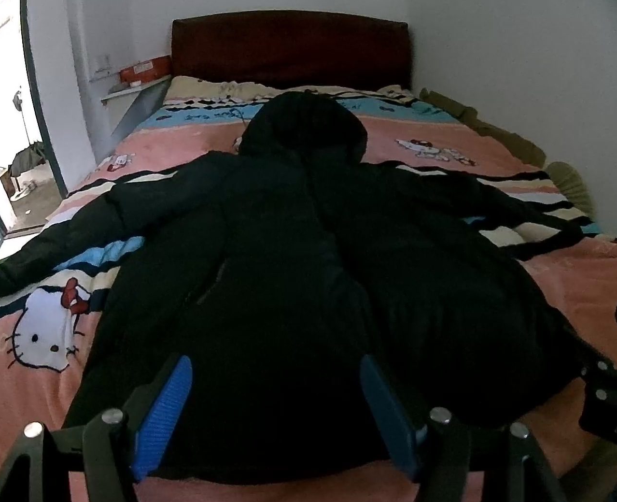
Taking the point at (171,272) as the reference, the dark red headboard at (290,49) is farther away by 117.4 centimeters.
The estimated depth of the large black hooded coat at (281,262) from the camera is 31.8 centimeters.
Along the camera's viewing axis, the pink cartoon-cat blanket at (39,334) is 25.4 centimeters out.
The camera sees the point at (117,149) at a depth of 86.8 centimeters.
